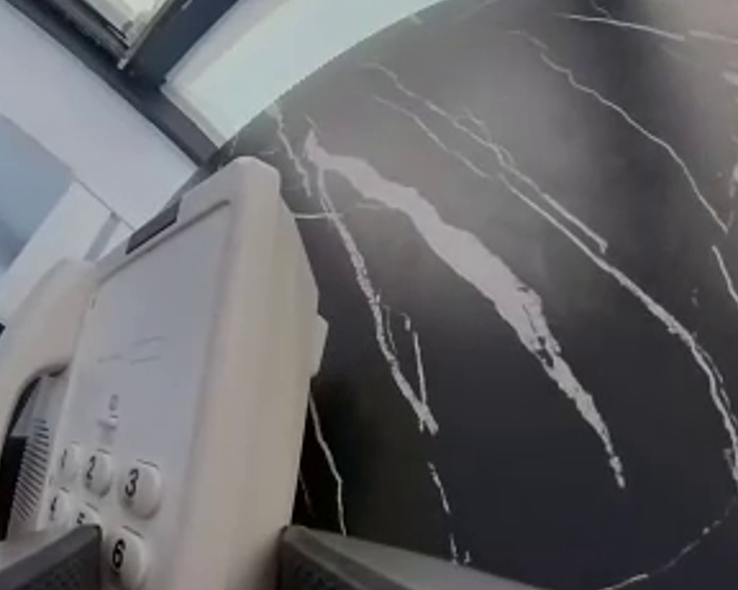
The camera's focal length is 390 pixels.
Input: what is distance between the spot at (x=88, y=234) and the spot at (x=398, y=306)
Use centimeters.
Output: 68.9 centimeters.
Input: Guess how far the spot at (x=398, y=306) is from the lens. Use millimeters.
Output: 160 millimeters.
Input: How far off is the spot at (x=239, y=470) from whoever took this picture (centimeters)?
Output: 7.7 centimeters.
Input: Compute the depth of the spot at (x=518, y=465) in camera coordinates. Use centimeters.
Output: 10.4 centimeters.
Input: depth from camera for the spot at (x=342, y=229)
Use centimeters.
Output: 21.4 centimeters.
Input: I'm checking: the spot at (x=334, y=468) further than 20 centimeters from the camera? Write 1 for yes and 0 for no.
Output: 0
